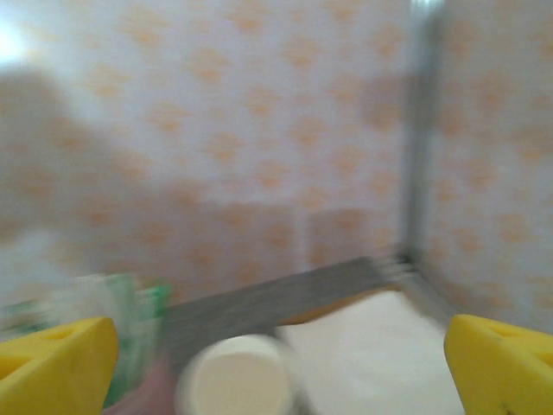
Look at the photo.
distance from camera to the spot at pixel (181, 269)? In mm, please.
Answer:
I'd estimate 618 mm.
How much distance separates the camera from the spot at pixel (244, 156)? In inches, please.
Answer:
22.2 in or so.
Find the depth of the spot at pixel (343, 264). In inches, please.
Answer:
27.5 in.
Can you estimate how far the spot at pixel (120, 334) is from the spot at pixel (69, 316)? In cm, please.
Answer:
Roughly 5.4 cm.
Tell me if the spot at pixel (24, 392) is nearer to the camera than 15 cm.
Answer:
Yes
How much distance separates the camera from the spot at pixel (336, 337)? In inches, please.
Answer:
I'd say 18.9 in.
